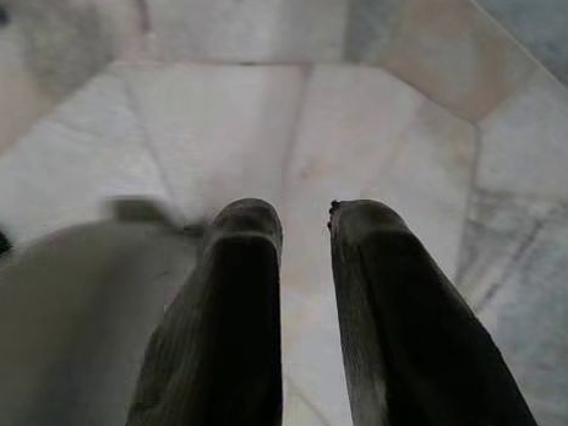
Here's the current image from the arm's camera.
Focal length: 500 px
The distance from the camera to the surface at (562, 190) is 671 millimetres.
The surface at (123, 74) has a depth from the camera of 607 millimetres.
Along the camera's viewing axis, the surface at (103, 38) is 600 millimetres out.
